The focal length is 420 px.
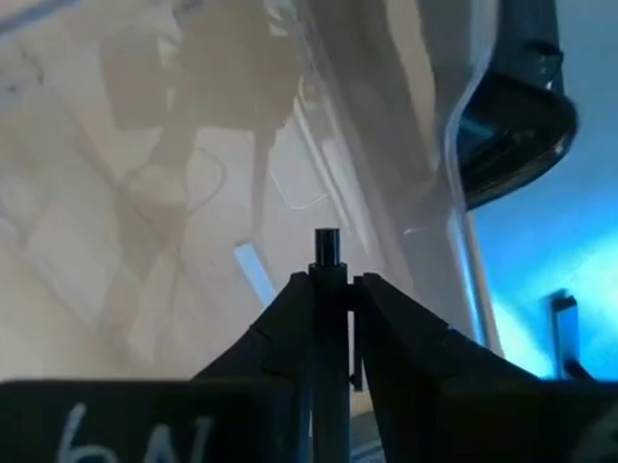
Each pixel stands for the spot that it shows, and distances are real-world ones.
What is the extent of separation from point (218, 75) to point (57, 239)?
0.333 ft

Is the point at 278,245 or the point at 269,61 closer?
the point at 269,61

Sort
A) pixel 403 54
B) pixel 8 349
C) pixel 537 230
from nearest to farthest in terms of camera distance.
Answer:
pixel 403 54
pixel 8 349
pixel 537 230

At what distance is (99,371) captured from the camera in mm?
219

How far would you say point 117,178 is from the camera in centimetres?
17.1

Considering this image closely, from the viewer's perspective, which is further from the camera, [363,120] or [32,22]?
[363,120]

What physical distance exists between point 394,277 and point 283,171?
3.45 inches

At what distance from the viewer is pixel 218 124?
16.9 centimetres

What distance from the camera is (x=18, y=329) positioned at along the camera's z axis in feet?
0.646

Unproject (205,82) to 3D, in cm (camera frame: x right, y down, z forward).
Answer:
(-4.1, -5.8, 16.0)

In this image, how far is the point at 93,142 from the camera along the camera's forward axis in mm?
162

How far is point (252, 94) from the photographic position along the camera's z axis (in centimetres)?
16.6

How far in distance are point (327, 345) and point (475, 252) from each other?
145mm

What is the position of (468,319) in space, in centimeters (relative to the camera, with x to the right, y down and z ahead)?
(8.6, 4.8, 23.0)

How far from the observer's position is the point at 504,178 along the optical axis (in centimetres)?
17.0

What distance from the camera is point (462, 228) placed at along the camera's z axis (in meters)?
0.197

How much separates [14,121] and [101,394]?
6.38 inches
